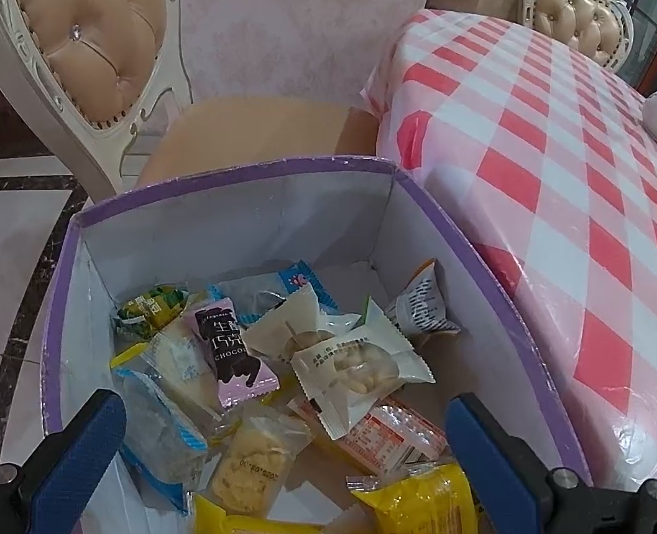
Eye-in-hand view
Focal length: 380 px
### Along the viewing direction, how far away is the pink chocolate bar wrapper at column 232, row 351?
Depth: 8.6 in.

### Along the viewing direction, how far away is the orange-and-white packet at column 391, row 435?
Depth: 8.6 in.

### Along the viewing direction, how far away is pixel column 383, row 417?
Depth: 8.8 in.

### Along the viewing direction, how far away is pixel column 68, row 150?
Depth: 14.2 in.

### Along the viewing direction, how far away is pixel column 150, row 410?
Depth: 7.4 in.

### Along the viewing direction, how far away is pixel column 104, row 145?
Depth: 17.4 in.

